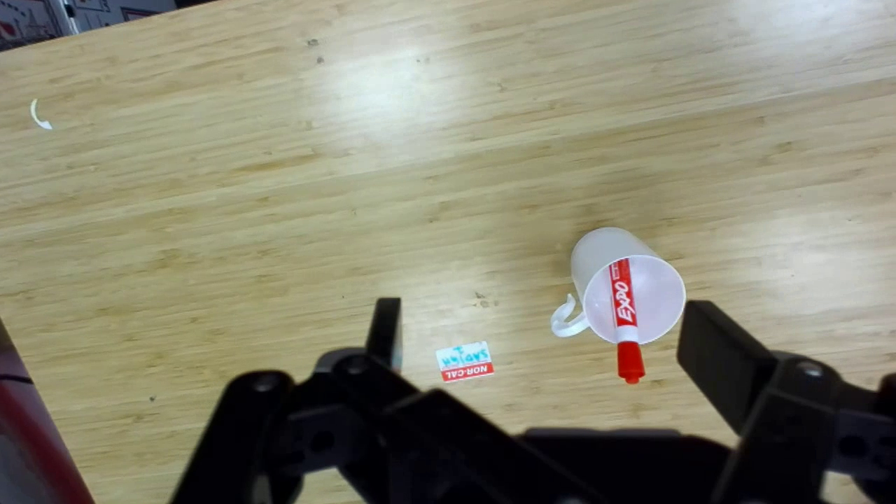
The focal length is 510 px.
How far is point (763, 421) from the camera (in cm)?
9.1
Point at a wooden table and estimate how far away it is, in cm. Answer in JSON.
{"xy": [211, 211], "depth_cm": 46.7}
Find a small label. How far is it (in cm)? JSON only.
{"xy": [465, 361], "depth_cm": 50.4}
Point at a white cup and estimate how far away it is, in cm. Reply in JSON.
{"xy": [601, 246], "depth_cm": 40.8}
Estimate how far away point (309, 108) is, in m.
0.430
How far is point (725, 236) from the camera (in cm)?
44.0
